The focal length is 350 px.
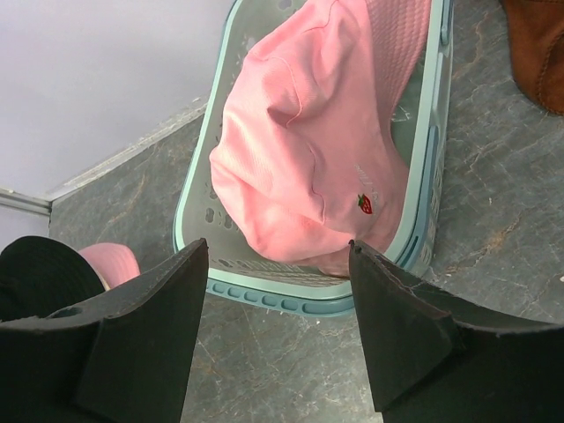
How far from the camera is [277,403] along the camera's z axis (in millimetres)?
377

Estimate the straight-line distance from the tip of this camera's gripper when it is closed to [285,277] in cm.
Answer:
10.1

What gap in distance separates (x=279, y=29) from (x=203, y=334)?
37.9 centimetres

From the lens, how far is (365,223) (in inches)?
9.67

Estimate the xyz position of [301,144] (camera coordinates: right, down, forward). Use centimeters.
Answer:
(1.3, -4.3, 21.7)

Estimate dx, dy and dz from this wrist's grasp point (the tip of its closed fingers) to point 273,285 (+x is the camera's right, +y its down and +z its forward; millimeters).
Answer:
(-3, 29, 64)

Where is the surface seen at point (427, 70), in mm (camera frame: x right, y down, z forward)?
(88, -85, 205)

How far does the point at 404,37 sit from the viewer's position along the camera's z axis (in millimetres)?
258

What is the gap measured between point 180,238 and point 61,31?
1.175 feet

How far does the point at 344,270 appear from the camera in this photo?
0.27m

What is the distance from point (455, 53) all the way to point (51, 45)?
0.50 m

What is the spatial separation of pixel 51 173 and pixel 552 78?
0.86 metres

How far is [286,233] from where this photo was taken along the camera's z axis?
258mm

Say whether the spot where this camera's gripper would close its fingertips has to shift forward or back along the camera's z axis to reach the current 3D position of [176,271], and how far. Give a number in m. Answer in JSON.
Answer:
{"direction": "back", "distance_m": 0.043}

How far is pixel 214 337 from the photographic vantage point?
44.8cm

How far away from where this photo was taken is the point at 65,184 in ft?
2.55

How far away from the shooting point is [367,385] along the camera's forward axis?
0.33 meters

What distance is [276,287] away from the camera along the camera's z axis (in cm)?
21.2

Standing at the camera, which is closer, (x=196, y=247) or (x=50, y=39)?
(x=196, y=247)

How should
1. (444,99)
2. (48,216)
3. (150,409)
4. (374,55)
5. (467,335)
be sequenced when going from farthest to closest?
(48,216), (374,55), (444,99), (150,409), (467,335)

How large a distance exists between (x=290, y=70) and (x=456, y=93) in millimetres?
236

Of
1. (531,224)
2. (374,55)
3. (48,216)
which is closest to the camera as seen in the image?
(374,55)

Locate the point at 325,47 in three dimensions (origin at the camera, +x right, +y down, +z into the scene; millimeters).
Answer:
(29, -110, 228)

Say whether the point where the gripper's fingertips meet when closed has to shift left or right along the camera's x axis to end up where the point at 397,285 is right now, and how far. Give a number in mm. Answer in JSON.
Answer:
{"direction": "right", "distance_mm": 34}

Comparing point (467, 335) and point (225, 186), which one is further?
point (225, 186)

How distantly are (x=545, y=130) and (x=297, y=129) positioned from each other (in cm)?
24.8
